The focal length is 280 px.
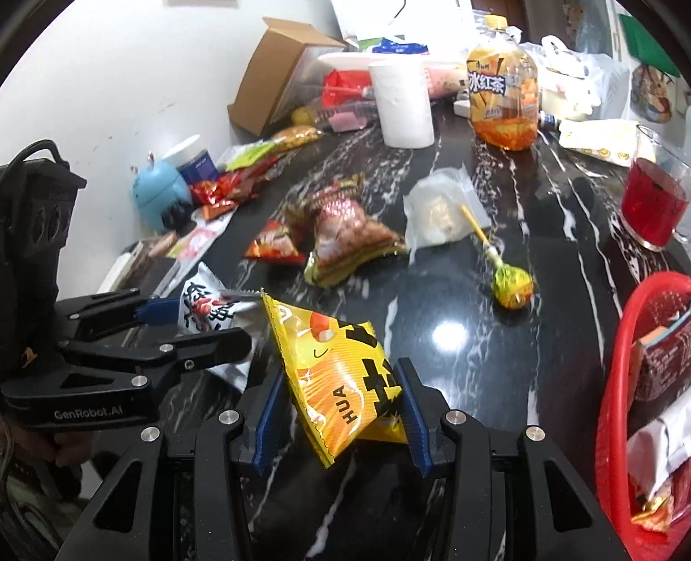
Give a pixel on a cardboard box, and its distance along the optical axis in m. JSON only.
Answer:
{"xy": [277, 71], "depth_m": 0.394}

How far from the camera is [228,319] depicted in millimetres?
138

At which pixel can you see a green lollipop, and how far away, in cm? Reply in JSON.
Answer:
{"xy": [512, 286], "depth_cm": 14.6}

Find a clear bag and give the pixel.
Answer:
(443, 210)

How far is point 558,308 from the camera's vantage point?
15.1 centimetres

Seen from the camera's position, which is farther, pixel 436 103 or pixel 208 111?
pixel 436 103

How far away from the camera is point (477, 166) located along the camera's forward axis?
0.290m

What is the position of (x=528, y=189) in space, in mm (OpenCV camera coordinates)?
(198, -101, 242)

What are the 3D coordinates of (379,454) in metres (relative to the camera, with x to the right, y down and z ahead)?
(0.018, 0.092, 0.125)

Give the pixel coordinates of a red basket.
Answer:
[618,380]

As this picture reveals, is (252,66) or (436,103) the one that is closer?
(252,66)

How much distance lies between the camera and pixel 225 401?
0.165m

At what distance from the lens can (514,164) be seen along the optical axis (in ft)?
0.917

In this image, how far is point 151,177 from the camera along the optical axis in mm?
299

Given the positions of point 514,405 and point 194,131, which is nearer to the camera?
point 514,405

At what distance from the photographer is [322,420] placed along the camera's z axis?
0.260ft

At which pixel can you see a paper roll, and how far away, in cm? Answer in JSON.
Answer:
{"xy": [405, 105], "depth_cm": 30.6}

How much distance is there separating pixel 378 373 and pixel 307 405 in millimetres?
30

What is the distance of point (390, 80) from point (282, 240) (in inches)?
10.12

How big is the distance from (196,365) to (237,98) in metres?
0.557

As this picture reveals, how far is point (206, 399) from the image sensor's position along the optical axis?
169 millimetres

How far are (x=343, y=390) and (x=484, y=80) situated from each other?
1.286 feet

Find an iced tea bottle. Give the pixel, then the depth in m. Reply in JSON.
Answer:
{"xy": [503, 98], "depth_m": 0.251}
